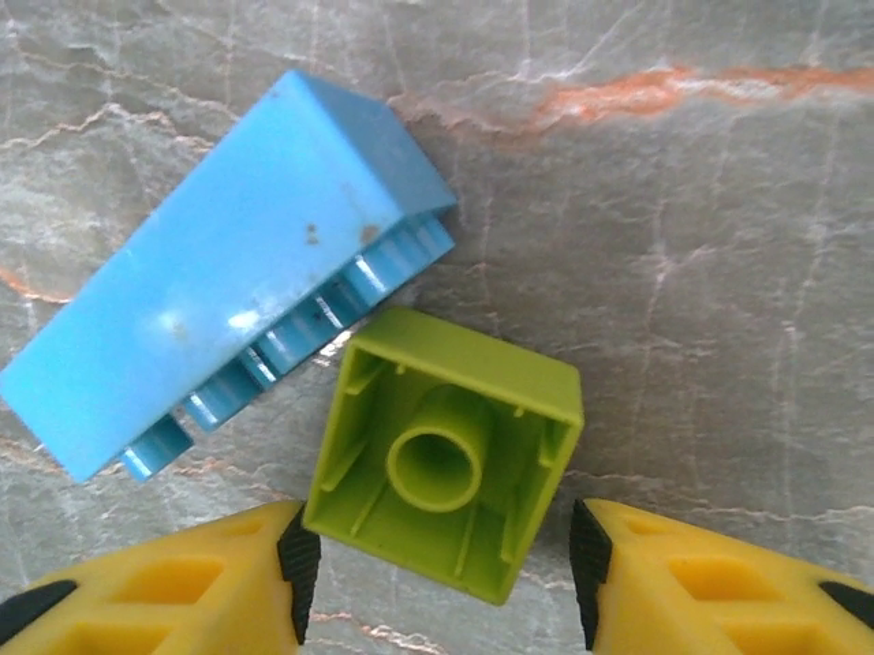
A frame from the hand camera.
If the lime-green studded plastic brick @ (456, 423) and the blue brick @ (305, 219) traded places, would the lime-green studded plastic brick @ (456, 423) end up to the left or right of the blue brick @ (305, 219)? left
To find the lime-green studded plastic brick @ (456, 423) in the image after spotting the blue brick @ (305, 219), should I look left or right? right
